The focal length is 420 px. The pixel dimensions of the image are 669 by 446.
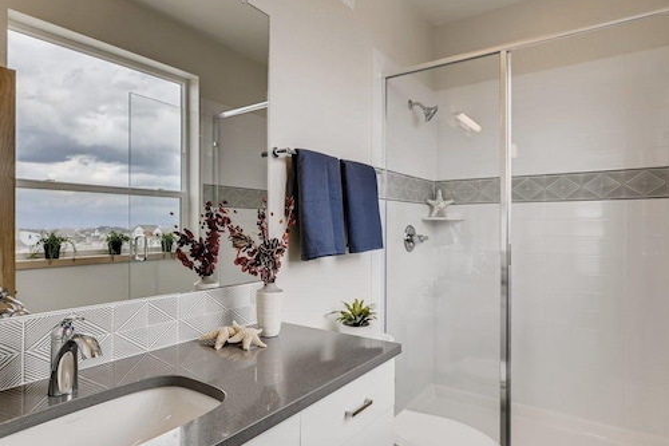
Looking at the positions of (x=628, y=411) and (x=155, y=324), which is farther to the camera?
(x=628, y=411)

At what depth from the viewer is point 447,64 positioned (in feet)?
7.75

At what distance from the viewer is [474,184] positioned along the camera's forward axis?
244 cm

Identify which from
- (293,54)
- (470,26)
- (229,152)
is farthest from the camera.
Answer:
(470,26)

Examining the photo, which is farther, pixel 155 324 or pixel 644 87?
pixel 644 87

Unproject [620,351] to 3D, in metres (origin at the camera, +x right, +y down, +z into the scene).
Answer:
(1.58, 0.71, 2.31)

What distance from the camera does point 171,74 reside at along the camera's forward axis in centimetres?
126

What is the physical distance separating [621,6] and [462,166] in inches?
49.1

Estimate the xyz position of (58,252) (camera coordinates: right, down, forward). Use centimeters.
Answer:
(-65, 7, 98)

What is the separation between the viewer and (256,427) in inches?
29.9

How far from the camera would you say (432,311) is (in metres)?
2.60

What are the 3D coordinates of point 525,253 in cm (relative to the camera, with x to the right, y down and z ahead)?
(116, 19, 256)

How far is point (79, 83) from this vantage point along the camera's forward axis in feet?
3.32

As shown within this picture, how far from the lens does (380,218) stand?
2217 mm

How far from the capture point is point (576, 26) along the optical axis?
8.29 feet

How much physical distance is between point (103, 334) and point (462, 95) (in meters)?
2.18

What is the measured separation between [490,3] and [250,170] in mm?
2130

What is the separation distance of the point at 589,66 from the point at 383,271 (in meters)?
1.66

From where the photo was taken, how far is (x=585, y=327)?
2399mm

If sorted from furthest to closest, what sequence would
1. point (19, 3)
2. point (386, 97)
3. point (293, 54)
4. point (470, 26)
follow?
point (470, 26)
point (386, 97)
point (293, 54)
point (19, 3)

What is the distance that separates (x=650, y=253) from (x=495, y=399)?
1.14m

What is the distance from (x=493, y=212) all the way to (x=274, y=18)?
1504 mm

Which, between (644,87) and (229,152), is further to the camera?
(644,87)
